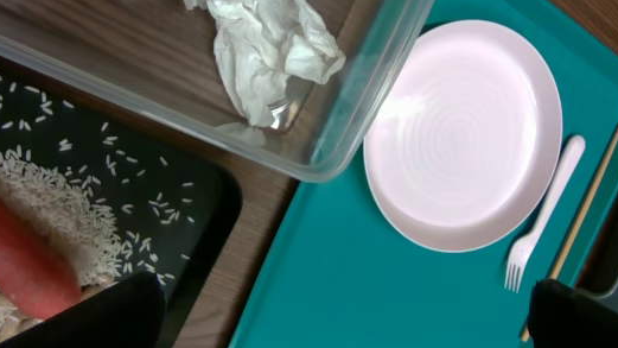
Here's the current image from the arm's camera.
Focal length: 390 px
The white fork at pixel <524, 245>: still ahead of the fingertips after they advance 0.4 m in the direction they face?
=> no
Is the white plate at pixel <463, 138> within 0.05 m of the gripper's line of approach?
=> no
Fingertips: closer than 0.13 m to the carrot at pixel <31, 272>?
=> no
